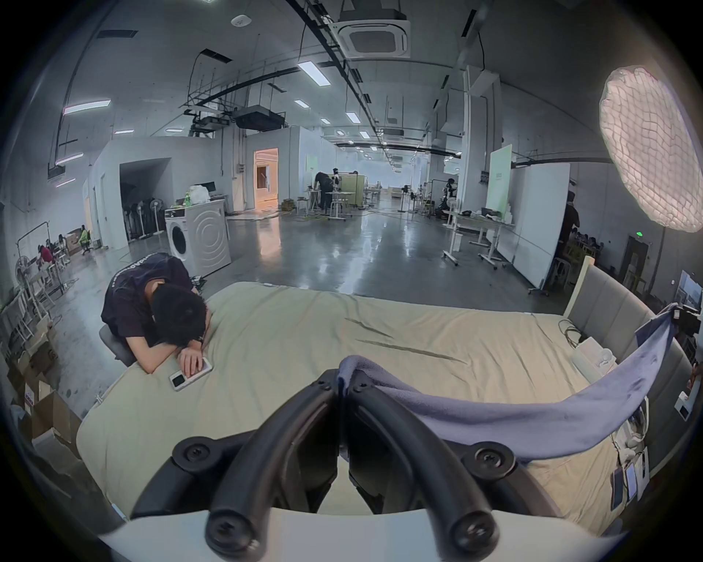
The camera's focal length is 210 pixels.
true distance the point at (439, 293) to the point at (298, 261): 1.79 metres.
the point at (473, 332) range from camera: 0.74 metres.
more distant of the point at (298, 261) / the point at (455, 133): The point at (455, 133).
